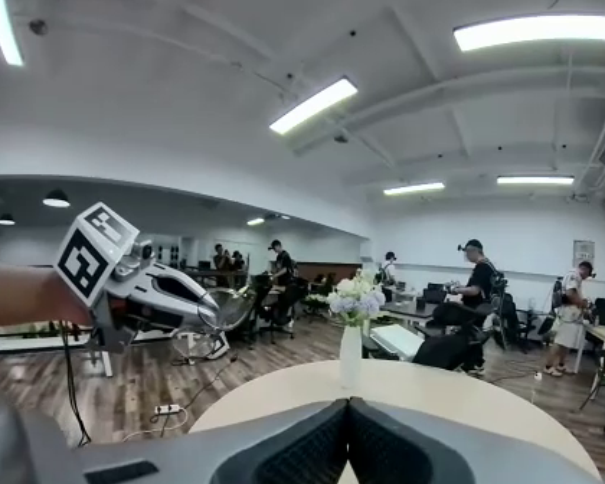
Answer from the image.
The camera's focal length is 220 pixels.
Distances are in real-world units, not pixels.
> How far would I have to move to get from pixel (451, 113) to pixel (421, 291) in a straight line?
11.4 ft
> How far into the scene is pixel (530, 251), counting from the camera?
8.7 ft
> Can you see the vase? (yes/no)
yes
